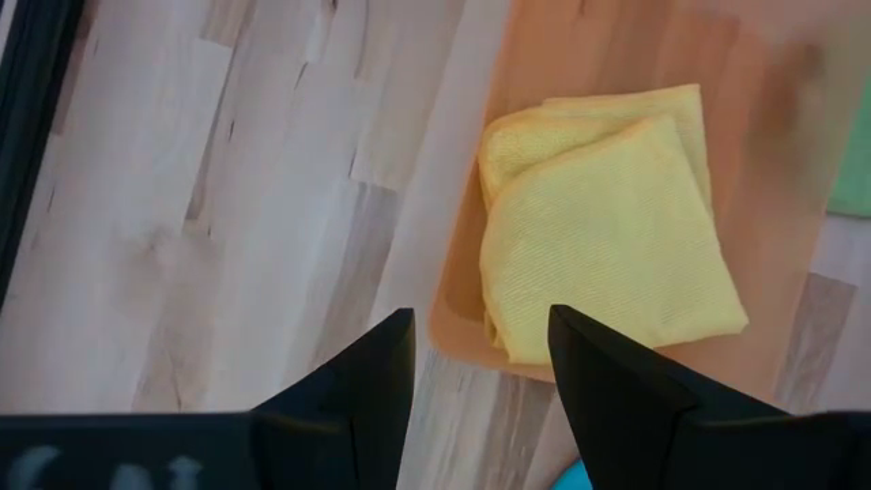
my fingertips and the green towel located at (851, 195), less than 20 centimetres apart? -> no
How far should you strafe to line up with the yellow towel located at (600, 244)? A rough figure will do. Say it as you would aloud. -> right eight centimetres
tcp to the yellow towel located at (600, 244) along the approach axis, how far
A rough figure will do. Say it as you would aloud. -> thirteen centimetres
